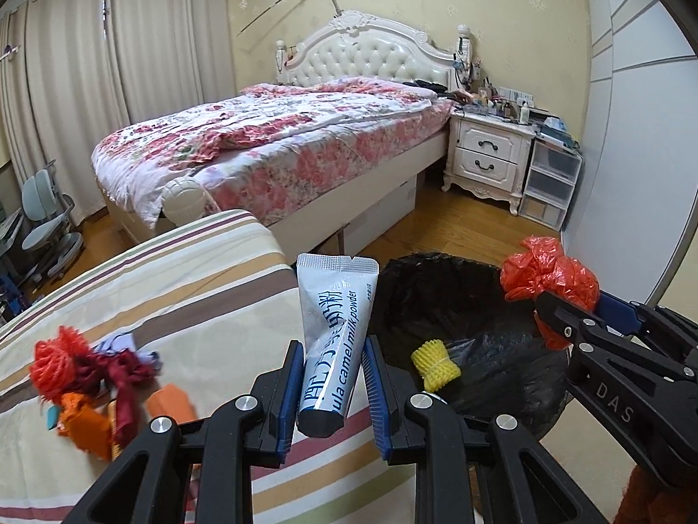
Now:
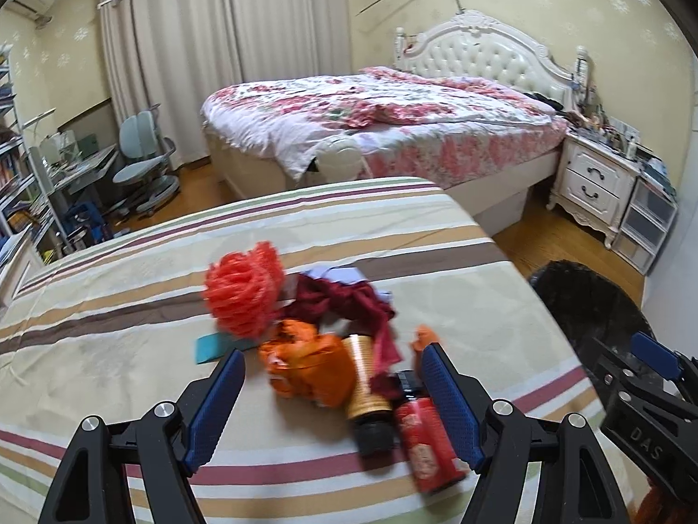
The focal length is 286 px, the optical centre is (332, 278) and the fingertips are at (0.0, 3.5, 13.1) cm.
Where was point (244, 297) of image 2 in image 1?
[45, 377]
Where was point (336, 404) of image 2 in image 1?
[105, 458]
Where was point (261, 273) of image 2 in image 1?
[59, 355]
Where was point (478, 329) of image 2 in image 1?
[240, 377]
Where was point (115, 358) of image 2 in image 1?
[11, 432]
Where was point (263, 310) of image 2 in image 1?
[62, 384]
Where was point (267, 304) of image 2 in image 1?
[65, 379]
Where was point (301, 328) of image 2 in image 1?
[69, 399]
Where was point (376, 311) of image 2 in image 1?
[116, 379]
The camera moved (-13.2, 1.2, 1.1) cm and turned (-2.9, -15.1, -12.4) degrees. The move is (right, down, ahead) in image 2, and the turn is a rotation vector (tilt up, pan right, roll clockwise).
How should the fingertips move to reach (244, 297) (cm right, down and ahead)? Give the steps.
Same point in image 1: (45, 377)
Lens distortion: too large to triangulate
Depth by eye ≈ 16.0 cm
Right of the camera ≈ -5.1 cm
Down from the camera ≈ 1.1 cm
Offset = (right, down, depth) - fingertips = (-5.1, 1.1, 16.0) - (0.0, 3.5, 13.1) = (-5.1, -2.4, 2.9) cm
Between the fingers? no
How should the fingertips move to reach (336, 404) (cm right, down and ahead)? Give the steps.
Same point in image 1: (105, 458)
Lens distortion: too large to triangulate
Depth by eye ≈ 14.0 cm
Right of the camera ≈ 0.2 cm
Down from the camera ≈ 6.6 cm
Offset = (right, down, depth) - fingertips = (0.2, 6.6, 14.0) - (0.0, 3.5, 13.1) = (0.2, 3.1, 0.9) cm
Between the fingers? no
